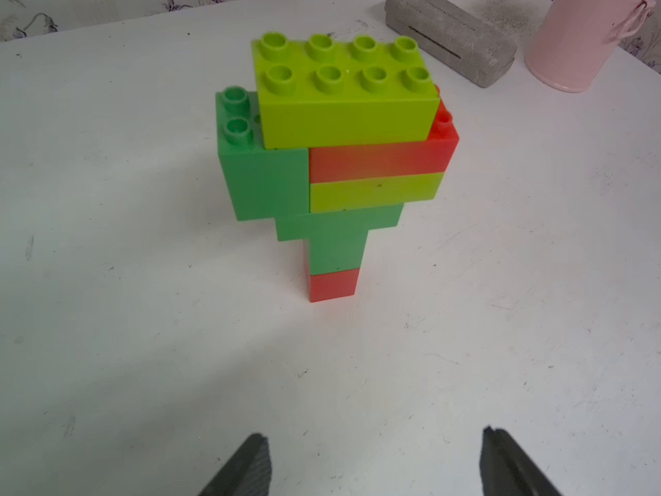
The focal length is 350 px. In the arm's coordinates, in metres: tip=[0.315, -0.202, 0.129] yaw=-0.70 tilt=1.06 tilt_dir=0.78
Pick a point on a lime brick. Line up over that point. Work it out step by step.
Lime brick: at (354, 93)
Spot straight below the gripper: (350, 474)
Gap right in the picture ≈ -0.013 m
Gap up in the picture ≈ 0.096 m
Picture right, in the arm's axes = (cos(yaw), sin(yaw)) = (cos(-0.70), sin(-0.70)) = (0.765, -0.644)
Picture up, in the arm's axes = (-sin(yaw), cos(yaw)) = (0.644, 0.765)
Move = gap right × picture right + gap up × picture up = -0.013 × (0.765, -0.644) + 0.096 × (0.644, 0.765) = (0.052, 0.082) m
Target = tip + move = (0.315, -0.202) + (0.052, 0.082) = (0.367, -0.120) m
Distance to move = √(0.052² + 0.082²) = 0.097 m
Already lined up (within 0.02 m)? 0.097 ≥ 0.02, so no
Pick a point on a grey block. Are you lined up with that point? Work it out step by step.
Grey block: at (463, 41)
Spot straight below the gripper: (350, 474)
Gap right in the picture ≈ 0.109 m
Gap up in the picture ≈ 0.392 m
Picture right, in the arm's axes = (cos(yaw), sin(yaw)) = (cos(-0.70), sin(-0.70)) = (0.765, -0.644)
Picture up, in the arm's axes = (-sin(yaw), cos(yaw)) = (0.644, 0.765)
Move = gap right × picture right + gap up × picture up = 0.109 × (0.765, -0.644) + 0.392 × (0.644, 0.765) = (0.336, 0.230) m
Target = tip + move = (0.315, -0.202) + (0.336, 0.230) = (0.651, 0.028) m
Distance to move = √(0.336² + 0.230²) = 0.407 m
Lined up (within 0.02 m)? 0.407 ≥ 0.02, so no
